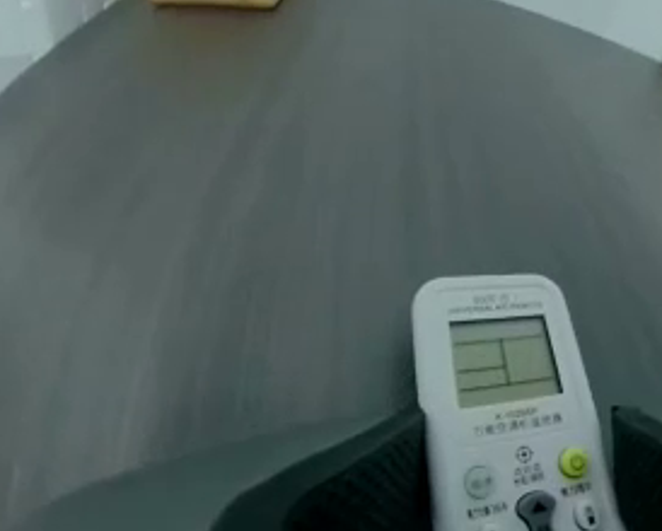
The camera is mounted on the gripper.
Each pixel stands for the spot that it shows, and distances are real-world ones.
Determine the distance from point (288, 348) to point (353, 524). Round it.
7 cm
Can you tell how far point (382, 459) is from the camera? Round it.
7 cm
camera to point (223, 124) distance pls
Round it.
20 cm
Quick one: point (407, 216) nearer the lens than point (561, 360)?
no
